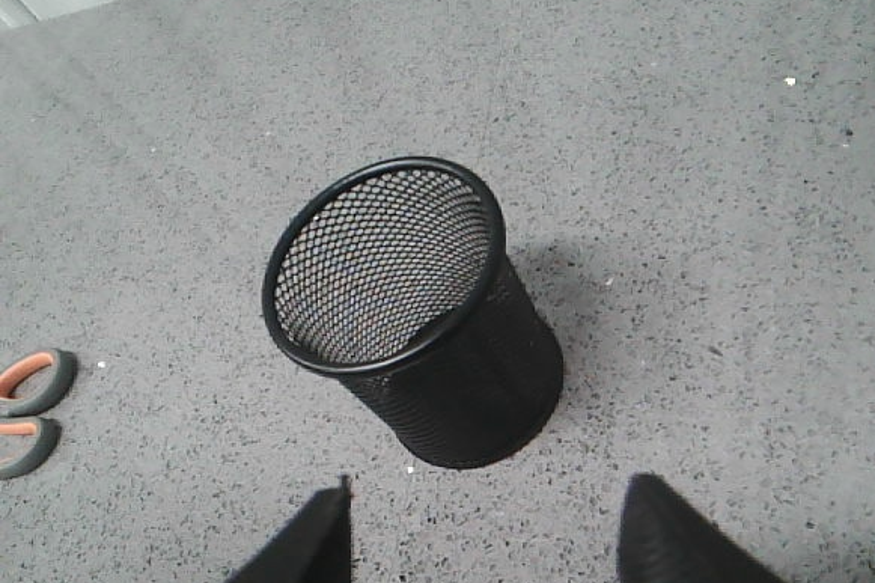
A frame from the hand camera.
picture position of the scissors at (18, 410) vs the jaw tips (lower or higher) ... higher
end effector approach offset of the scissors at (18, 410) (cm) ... 28.0
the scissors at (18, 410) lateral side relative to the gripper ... left
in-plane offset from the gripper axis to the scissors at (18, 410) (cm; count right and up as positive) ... -25.8, -11.4
